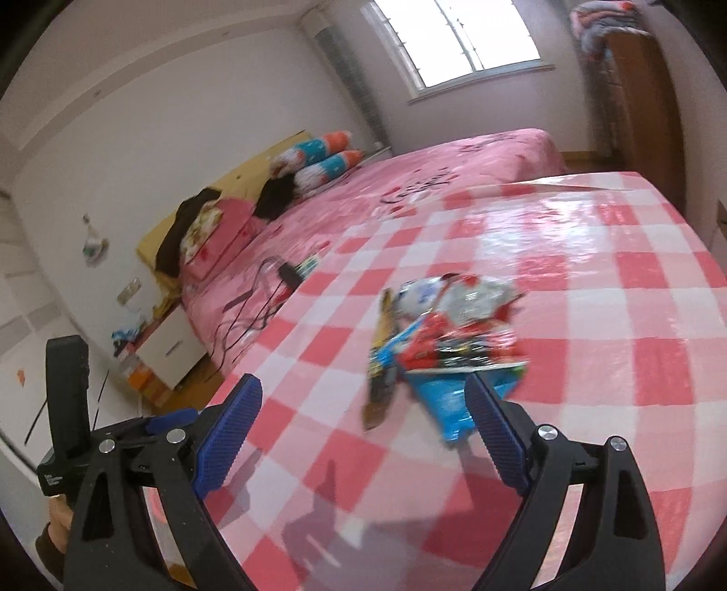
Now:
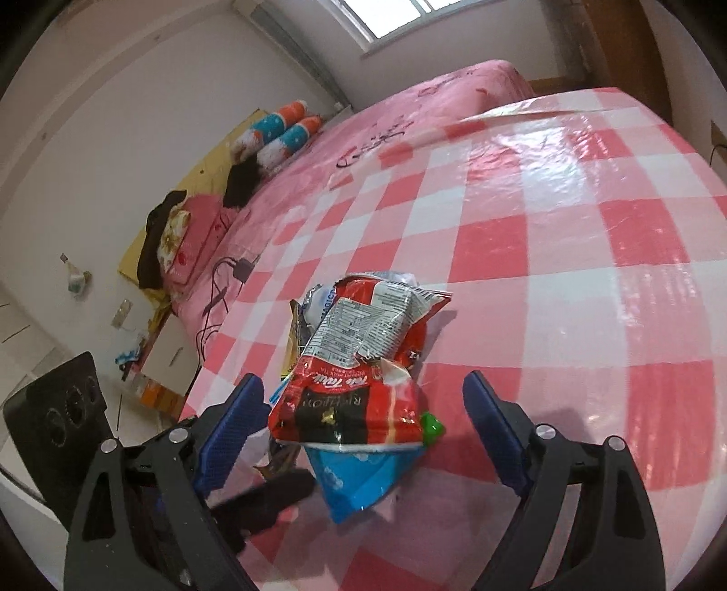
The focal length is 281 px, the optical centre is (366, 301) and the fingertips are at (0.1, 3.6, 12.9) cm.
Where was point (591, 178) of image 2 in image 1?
[610, 237]
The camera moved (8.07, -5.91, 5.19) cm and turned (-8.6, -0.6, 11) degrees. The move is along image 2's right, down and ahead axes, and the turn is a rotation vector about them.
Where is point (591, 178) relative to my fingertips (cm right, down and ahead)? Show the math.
Same point in image 1: (610, 237)
Lens distortion: too large to triangulate
Depth ≈ 14.3 cm
Right of the camera ≈ 16.8 cm
Down from the camera ≈ -9.2 cm
From the fingertips = (right, down, depth) - fingertips = (16.8, -9.2, 14.3) - (0.1, 3.6, 12.9) = (16.7, -12.8, 1.4) cm
Between the fingers? no
